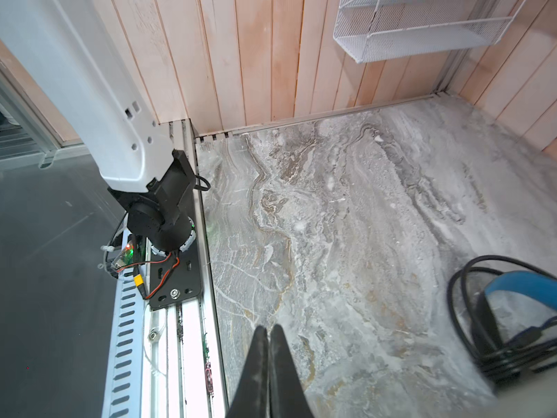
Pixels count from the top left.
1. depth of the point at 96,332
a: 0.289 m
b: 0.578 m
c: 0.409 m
a
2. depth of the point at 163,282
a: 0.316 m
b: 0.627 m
a
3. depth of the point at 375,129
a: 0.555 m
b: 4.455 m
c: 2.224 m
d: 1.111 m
a
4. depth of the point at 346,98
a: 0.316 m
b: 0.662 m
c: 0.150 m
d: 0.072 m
b
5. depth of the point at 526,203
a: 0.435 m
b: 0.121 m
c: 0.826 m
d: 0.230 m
a
